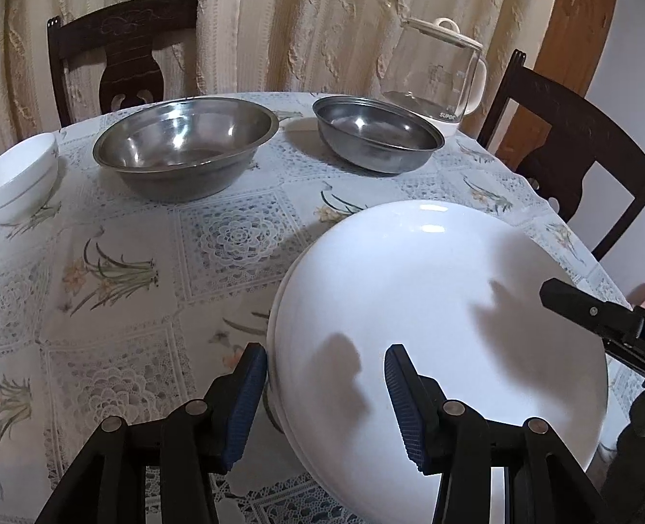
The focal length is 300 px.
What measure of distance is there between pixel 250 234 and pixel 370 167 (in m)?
0.140

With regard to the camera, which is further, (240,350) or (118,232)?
(118,232)

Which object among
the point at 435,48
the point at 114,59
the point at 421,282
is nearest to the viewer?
the point at 421,282

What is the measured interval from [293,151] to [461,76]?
35.9cm

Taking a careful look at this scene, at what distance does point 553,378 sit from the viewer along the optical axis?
13.5 cm

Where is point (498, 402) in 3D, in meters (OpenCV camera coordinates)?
(0.102, 0.080, 0.136)

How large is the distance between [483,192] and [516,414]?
28.2 cm

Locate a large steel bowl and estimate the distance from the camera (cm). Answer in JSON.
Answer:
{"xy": [184, 148], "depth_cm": 25.7}

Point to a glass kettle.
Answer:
[436, 76]

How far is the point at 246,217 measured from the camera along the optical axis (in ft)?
0.734

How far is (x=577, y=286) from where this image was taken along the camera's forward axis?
249mm

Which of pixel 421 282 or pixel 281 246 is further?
pixel 281 246

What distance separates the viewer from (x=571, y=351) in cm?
13.6

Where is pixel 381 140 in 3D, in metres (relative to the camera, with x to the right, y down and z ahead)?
(0.069, -0.144, 0.327)

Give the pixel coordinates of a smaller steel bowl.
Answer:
(375, 134)

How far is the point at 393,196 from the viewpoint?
278mm

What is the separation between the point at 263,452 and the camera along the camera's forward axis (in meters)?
0.117

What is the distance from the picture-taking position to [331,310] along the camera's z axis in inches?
5.69

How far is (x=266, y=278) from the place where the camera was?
18.7 cm

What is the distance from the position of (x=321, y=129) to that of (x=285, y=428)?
0.863ft
